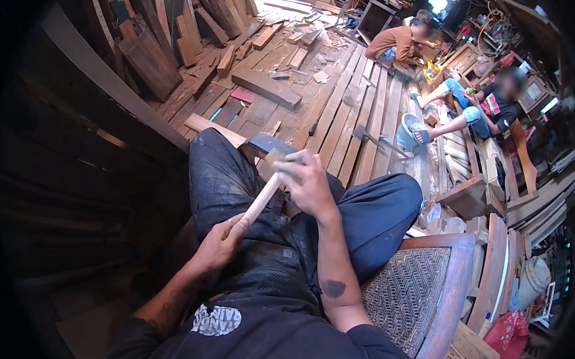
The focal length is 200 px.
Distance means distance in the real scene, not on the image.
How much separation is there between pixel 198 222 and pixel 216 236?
190mm

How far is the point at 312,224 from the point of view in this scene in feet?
1.466

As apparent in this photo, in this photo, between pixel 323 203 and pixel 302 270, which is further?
pixel 302 270

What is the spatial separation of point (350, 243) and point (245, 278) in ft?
0.780

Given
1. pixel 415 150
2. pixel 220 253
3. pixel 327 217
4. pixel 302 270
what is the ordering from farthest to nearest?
1. pixel 415 150
2. pixel 302 270
3. pixel 327 217
4. pixel 220 253

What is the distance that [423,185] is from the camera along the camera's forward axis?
1228 millimetres

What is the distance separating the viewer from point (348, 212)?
16.92 inches

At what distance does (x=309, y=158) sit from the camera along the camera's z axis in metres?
0.399

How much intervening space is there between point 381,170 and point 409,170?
1.366 ft

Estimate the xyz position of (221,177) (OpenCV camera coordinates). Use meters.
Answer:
(-0.179, -0.004, 0.509)

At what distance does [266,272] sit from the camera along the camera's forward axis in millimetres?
327

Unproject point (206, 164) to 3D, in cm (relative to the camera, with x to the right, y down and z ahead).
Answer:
(-22.5, -4.0, 51.2)

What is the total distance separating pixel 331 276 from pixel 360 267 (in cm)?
8.8

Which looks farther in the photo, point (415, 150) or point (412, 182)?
point (415, 150)

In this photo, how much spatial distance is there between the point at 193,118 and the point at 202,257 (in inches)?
46.79

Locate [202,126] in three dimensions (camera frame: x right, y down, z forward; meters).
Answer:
(-0.559, -0.347, 1.168)

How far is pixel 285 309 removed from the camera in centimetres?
27.0

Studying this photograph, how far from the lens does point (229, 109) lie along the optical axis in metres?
1.302

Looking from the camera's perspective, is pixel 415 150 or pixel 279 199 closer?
pixel 279 199

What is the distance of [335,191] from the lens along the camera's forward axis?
0.476 metres

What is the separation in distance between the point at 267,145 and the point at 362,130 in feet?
3.166

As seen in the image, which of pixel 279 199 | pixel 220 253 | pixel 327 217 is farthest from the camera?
pixel 279 199

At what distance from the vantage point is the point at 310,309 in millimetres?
310
